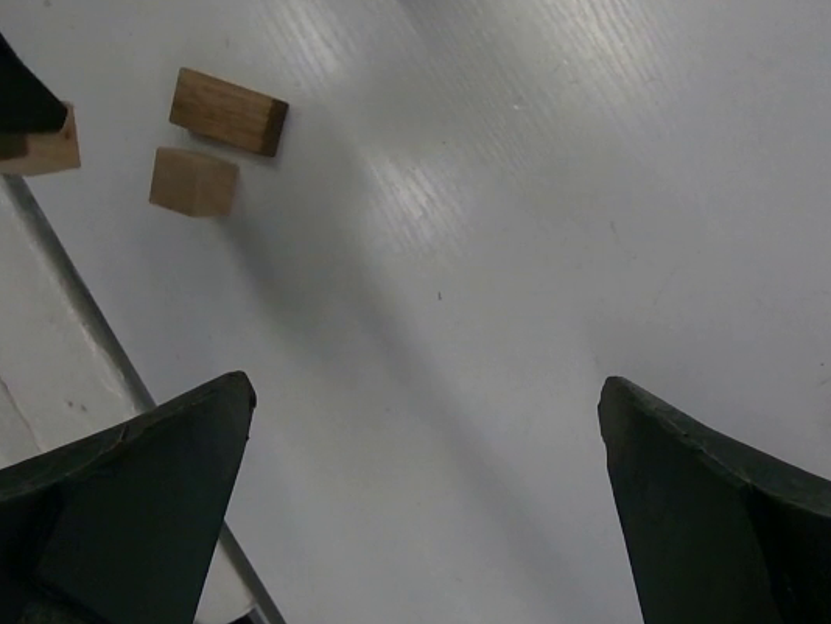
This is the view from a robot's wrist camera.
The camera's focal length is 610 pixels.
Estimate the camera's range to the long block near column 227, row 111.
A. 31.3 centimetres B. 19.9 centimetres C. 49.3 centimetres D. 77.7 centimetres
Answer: A
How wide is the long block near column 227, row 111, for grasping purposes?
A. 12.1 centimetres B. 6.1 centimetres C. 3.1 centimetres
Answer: C
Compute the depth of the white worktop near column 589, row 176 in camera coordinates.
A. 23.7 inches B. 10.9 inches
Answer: B
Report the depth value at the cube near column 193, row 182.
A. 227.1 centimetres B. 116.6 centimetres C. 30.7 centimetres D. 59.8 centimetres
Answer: C
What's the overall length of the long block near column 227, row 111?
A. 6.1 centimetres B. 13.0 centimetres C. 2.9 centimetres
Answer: A
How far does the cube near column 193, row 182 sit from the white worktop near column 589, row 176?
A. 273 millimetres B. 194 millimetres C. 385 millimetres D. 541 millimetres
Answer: B
